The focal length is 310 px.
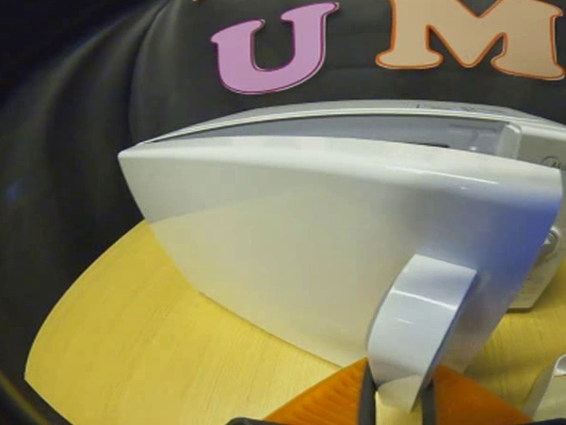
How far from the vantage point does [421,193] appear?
0.280ft

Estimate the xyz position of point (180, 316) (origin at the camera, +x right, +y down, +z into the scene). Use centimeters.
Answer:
(-15.8, 15.3, 39.3)

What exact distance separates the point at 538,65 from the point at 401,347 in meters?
0.610

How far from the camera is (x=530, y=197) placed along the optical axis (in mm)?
64

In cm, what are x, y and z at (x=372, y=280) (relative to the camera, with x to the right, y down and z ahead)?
(3.9, 3.4, 12.4)

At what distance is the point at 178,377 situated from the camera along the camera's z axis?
0.292 meters

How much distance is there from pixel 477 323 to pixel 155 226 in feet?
0.990

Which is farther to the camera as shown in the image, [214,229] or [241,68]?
[241,68]

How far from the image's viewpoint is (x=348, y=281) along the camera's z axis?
0.136 m

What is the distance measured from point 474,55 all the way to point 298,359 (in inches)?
23.98

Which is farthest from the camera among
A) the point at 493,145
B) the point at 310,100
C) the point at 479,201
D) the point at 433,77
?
the point at 310,100

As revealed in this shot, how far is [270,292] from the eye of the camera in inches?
8.11

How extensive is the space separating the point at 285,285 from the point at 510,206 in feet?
0.467

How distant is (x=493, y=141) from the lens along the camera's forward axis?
0.174 metres

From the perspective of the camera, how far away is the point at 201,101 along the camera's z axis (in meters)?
0.714

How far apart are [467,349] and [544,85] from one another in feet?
1.906

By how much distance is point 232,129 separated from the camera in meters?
0.257

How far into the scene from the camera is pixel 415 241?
0.316 feet

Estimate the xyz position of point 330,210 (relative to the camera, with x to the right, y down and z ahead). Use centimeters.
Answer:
(1.8, -0.1, 11.7)

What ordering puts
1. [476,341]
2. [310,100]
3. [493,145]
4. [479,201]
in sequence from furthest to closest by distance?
[310,100] → [493,145] → [476,341] → [479,201]

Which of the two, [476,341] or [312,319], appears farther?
[312,319]

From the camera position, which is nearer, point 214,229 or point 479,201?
point 479,201

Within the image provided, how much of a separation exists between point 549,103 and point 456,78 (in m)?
0.195
